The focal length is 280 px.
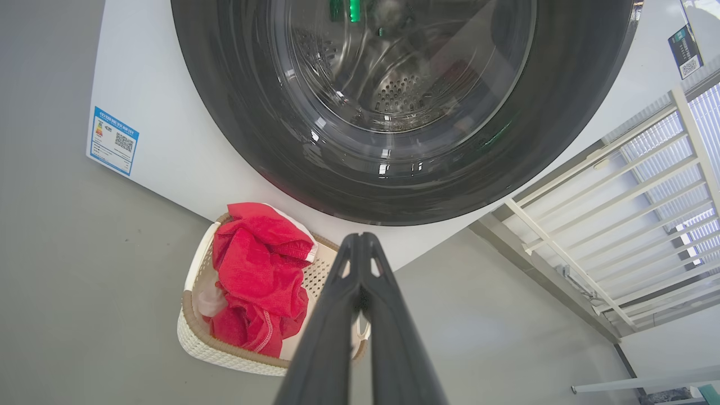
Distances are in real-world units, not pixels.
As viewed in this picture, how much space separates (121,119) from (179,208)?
181mm

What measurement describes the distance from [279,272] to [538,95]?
409mm

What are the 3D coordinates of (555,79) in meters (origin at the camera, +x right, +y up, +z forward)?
(0.214, 0.130, 0.297)

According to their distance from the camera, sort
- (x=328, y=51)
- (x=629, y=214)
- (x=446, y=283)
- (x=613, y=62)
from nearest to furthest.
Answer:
1. (x=613, y=62)
2. (x=328, y=51)
3. (x=446, y=283)
4. (x=629, y=214)

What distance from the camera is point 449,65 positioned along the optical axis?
343 mm

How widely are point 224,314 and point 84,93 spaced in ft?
1.72

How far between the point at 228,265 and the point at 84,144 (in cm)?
36.6

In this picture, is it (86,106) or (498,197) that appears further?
(86,106)

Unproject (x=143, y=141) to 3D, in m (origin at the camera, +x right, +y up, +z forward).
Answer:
(-0.337, 0.086, 0.410)

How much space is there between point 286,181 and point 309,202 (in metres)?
0.05

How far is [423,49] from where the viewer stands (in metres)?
0.34

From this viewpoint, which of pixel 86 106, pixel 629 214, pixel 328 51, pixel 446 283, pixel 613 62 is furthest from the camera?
pixel 629 214

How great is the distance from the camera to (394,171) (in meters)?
0.40

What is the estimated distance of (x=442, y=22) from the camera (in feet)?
1.03

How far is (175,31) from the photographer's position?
1.011 feet

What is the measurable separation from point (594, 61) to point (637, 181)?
140.1 centimetres

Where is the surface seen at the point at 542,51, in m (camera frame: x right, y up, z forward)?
(0.195, 0.158, 0.289)

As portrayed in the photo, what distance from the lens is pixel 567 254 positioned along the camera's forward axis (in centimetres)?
152.4

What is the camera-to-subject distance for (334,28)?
336 mm

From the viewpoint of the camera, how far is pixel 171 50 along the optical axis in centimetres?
32.2

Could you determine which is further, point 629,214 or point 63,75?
point 629,214

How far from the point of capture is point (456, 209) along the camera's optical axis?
0.40 m

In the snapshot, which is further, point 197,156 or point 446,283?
point 446,283
